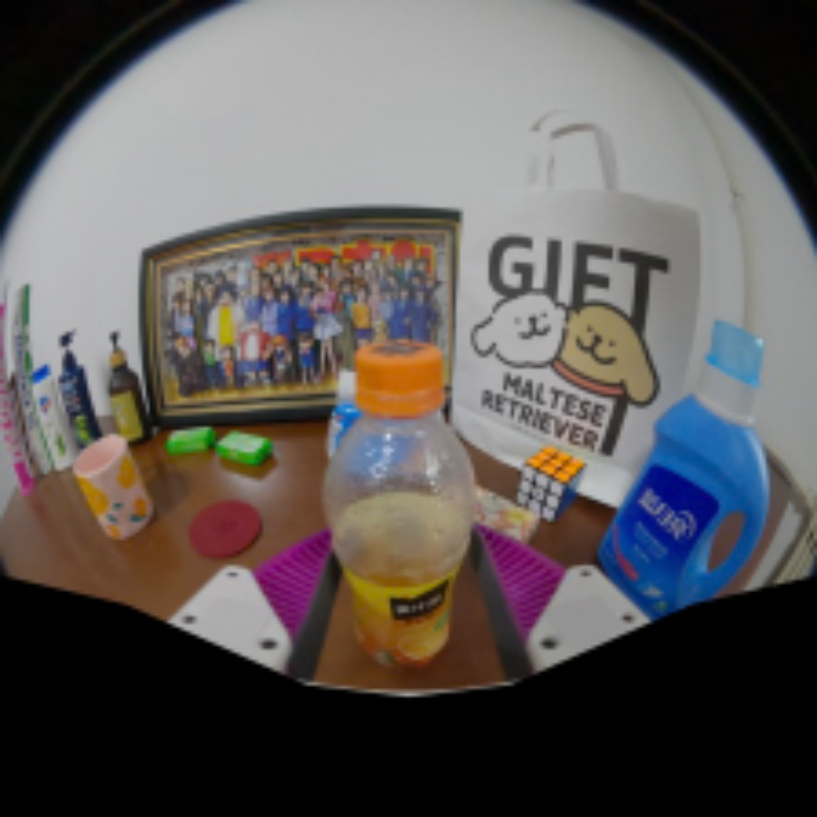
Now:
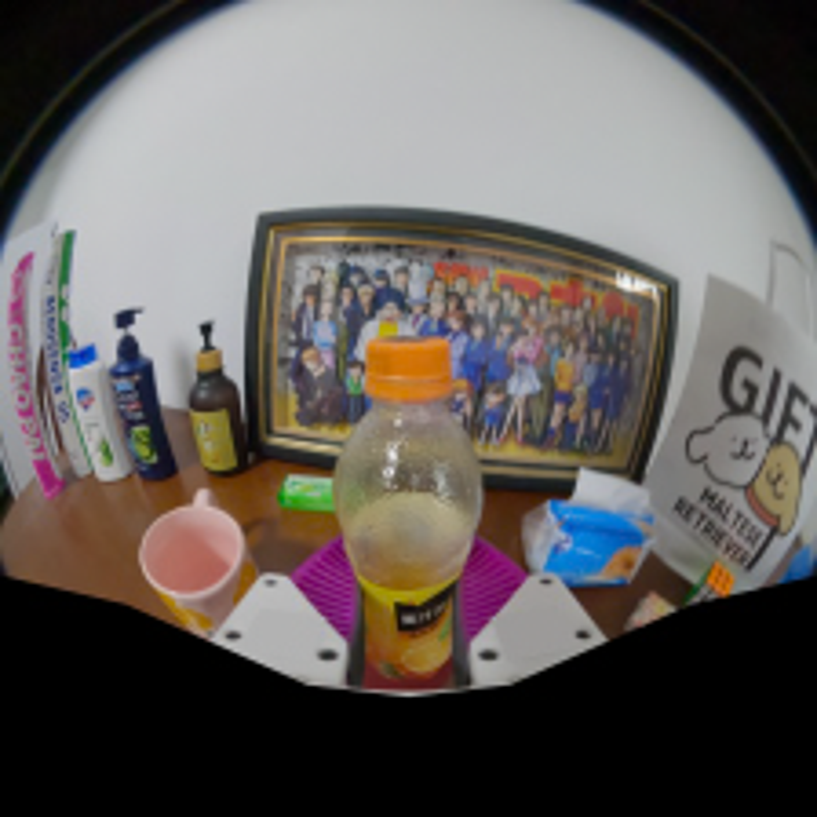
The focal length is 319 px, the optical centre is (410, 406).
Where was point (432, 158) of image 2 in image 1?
[254, 179]
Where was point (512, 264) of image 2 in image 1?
[309, 241]
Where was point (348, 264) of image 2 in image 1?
[199, 272]
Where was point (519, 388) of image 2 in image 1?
[324, 333]
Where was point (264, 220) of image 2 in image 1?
[145, 254]
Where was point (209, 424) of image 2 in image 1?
[121, 404]
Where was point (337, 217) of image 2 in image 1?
[187, 241]
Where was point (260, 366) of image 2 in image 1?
[152, 359]
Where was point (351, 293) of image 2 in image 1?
[201, 292]
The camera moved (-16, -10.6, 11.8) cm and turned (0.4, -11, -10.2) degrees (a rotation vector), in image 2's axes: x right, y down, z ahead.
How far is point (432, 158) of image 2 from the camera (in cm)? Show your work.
Match in image 1: (254, 179)
Lens distortion: too large to triangulate
Estimated depth ≈ 35.5 cm
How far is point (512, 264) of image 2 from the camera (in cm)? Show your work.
Match in image 1: (309, 241)
Lens distortion: too large to triangulate
Estimated depth ≈ 36.5 cm
